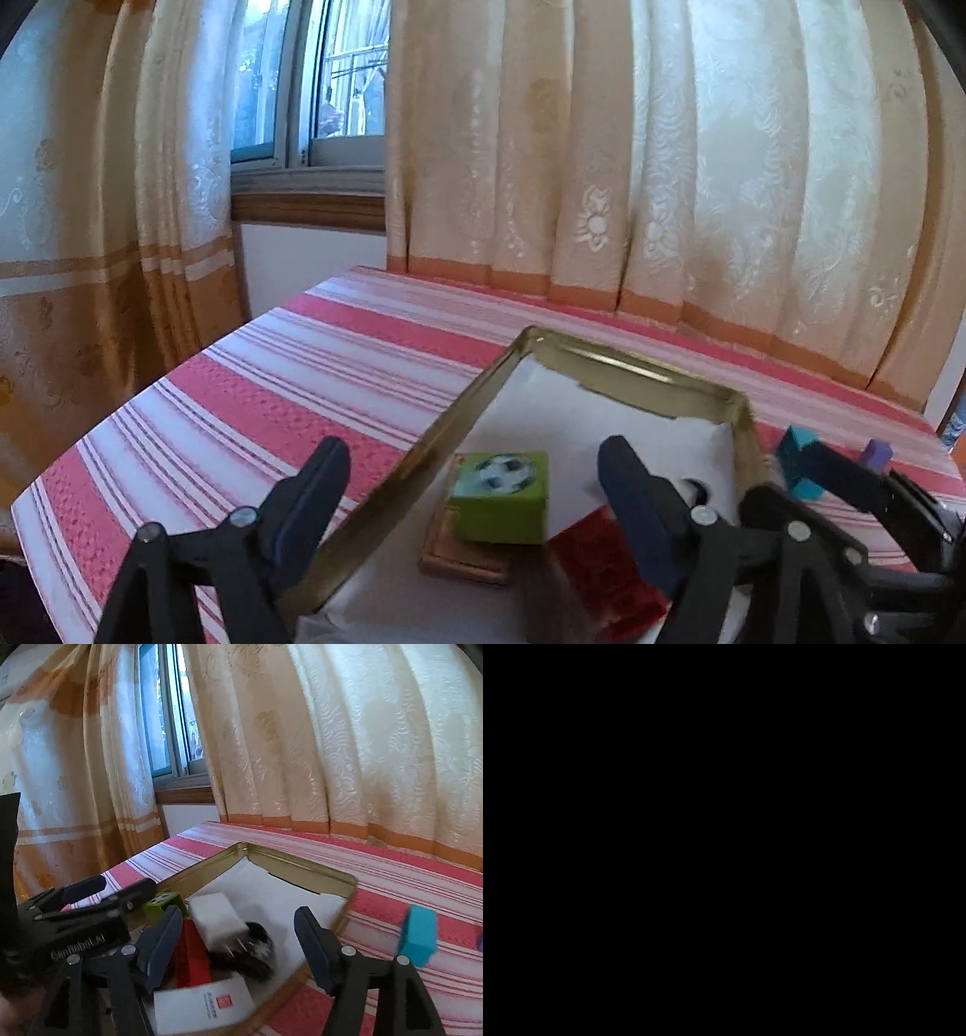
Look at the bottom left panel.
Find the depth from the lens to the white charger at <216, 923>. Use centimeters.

About 16.1 cm

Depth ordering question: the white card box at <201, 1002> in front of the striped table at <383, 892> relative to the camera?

Yes

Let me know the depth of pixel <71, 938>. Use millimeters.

About 75 mm

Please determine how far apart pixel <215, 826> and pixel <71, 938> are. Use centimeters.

About 54.2 cm

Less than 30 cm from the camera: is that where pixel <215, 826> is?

No

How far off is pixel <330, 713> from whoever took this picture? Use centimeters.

About 29.6 cm

